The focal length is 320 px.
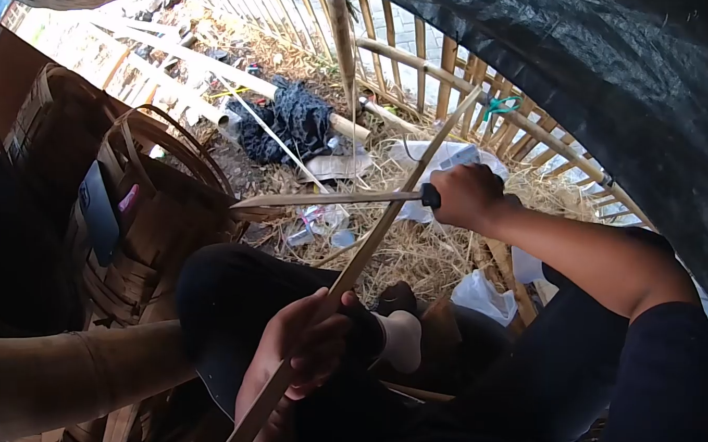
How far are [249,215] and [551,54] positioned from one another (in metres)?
0.661

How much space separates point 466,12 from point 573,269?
1.585ft

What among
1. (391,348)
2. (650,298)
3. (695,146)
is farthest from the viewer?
(391,348)

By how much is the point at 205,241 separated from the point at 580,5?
2.277 ft

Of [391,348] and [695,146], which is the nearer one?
[695,146]

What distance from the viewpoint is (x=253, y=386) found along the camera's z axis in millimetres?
275

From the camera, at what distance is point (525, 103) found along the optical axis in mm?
745

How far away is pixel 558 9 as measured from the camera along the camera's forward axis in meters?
0.343

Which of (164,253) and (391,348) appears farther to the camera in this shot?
(391,348)

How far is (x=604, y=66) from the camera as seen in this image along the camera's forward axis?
33.4 cm

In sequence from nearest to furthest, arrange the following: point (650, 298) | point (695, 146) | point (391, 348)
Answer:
1. point (650, 298)
2. point (695, 146)
3. point (391, 348)

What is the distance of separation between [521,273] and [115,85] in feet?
8.553

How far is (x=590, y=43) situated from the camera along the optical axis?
1.084 feet

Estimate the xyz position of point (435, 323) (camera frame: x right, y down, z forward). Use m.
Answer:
(0.178, 0.232, 0.677)

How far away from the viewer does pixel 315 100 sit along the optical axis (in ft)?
4.039

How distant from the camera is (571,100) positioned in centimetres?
50.8

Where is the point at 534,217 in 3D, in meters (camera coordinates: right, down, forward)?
(0.232, -0.002, 0.368)

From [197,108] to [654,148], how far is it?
5.822ft

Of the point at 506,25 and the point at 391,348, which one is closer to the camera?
the point at 506,25

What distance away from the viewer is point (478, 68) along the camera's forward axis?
74.6cm

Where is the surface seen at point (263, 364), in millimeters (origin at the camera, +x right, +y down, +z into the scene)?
(-89, 137, 278)

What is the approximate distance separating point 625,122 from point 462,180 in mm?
415

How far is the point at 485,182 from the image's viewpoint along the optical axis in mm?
396
